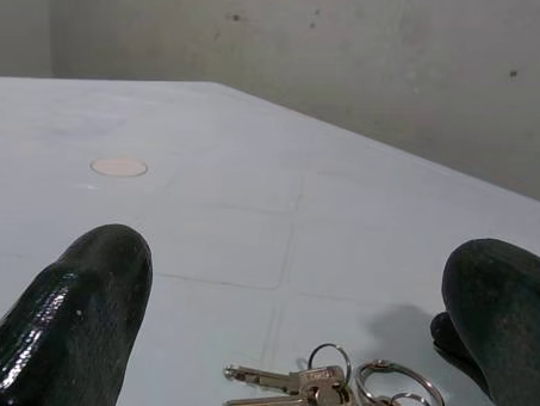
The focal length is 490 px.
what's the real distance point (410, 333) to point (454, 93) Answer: approx. 0.614 meters
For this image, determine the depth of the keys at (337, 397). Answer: approx. 0.210 meters
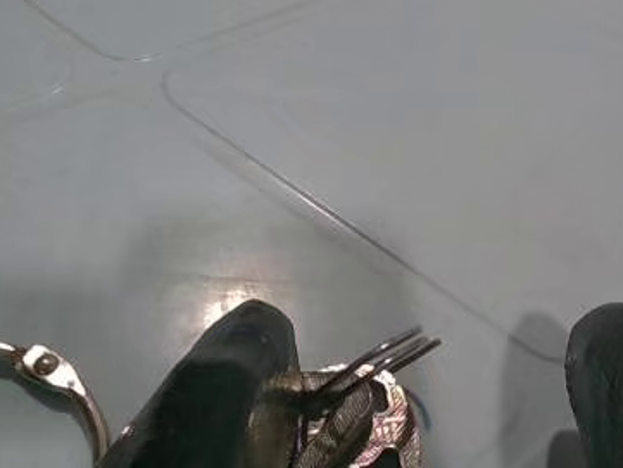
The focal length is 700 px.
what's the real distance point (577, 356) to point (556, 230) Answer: approx. 0.047 meters
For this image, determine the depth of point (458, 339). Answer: approx. 0.120 meters
